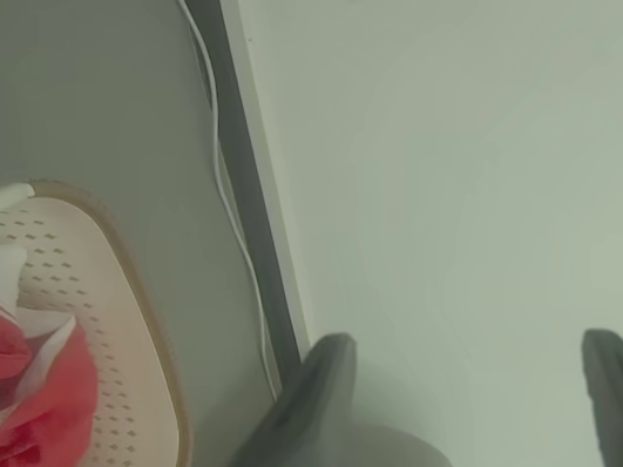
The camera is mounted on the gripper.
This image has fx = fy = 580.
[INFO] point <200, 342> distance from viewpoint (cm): 83.5
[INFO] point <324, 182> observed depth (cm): 85.5
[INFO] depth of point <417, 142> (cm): 76.7
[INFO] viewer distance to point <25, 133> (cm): 61.2
